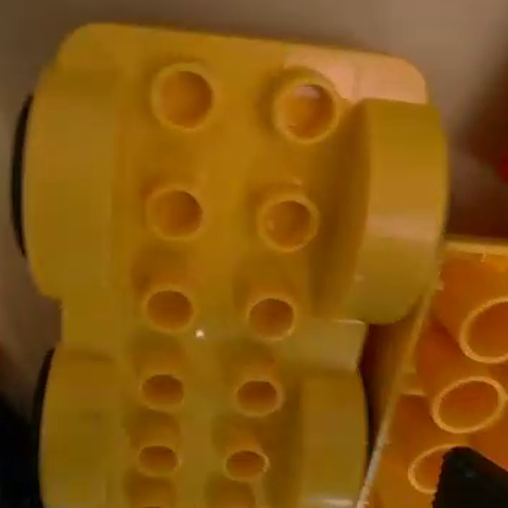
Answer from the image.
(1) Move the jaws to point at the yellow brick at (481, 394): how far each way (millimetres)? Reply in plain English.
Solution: The move is 46 millimetres right and 10 millimetres up.
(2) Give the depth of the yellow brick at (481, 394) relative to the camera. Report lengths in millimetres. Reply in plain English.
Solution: About 100 millimetres.
